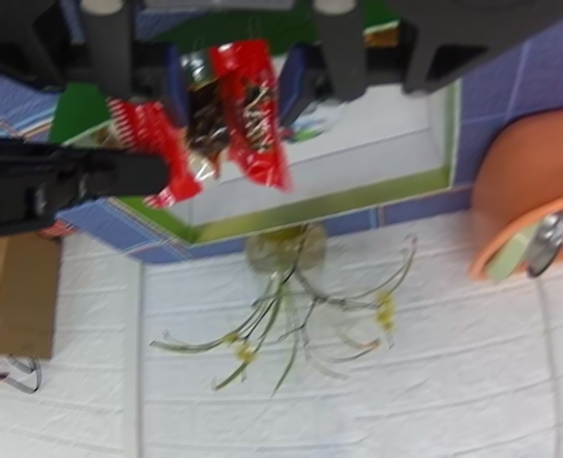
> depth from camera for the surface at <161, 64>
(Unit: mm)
86 mm
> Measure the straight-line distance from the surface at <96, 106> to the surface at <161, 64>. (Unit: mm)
175 mm
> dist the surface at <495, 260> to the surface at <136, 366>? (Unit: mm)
563 mm
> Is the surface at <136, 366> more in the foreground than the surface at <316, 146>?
nope
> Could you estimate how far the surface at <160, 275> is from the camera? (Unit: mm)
676 mm
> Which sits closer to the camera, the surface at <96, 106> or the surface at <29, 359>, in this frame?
the surface at <96, 106>
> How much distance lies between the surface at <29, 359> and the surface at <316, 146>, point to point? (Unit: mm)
674 mm
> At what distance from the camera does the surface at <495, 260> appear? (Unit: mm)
388 mm
